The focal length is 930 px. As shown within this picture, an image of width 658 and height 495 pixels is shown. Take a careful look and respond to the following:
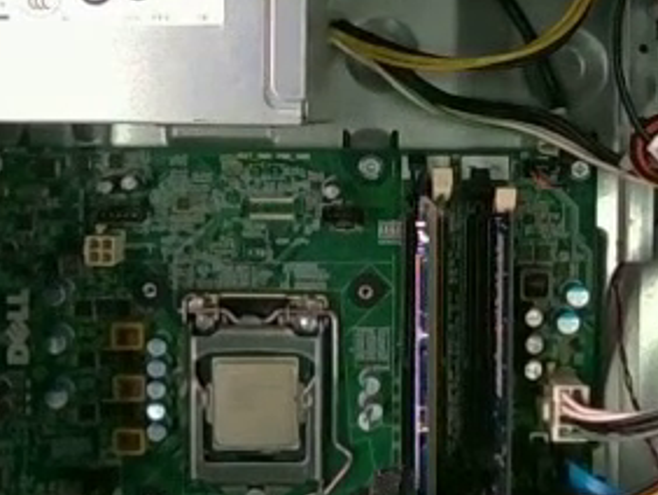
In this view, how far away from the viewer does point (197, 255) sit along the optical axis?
32.6 cm

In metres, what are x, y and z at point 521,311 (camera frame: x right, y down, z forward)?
(0.066, 0.022, 0.321)

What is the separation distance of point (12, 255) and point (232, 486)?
11.1 centimetres

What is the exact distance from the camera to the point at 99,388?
0.333 meters

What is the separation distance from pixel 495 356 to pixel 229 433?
0.310ft

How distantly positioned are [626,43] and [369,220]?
0.110m

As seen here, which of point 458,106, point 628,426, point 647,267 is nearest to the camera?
point 628,426

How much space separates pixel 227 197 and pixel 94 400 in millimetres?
85

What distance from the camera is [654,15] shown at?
313 millimetres

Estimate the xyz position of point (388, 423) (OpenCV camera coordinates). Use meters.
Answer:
(0.021, 0.061, 0.332)

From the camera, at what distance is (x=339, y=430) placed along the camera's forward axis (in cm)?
33.1

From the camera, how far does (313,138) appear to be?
12.82 inches

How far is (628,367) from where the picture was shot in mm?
335

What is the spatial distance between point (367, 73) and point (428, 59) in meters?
0.038

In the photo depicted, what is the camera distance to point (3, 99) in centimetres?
18.1

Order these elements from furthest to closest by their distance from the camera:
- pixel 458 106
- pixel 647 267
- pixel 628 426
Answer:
1. pixel 647 267
2. pixel 458 106
3. pixel 628 426

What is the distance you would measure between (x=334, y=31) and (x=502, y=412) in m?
0.138

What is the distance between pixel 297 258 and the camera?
1.067 ft

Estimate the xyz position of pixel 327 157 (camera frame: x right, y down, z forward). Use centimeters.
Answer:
(0.0, -3.2, 32.1)

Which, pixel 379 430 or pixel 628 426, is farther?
pixel 379 430

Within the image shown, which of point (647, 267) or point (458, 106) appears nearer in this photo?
point (458, 106)

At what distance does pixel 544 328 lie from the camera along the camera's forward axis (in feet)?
1.051
